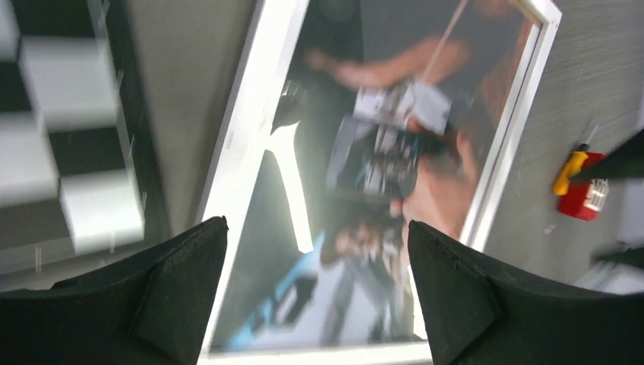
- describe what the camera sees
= A blurry view past two black gripper fingers of a white-framed glossy panel with hands visible in it, a black and white checked pattern on the left, and small red and yellow items on a grey surface to the right.
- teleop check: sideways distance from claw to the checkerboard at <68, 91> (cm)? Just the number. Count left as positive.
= 12.9
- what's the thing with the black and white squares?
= It's a checkerboard pattern, only partly in view.
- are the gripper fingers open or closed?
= They're open, with a clear gap between them.
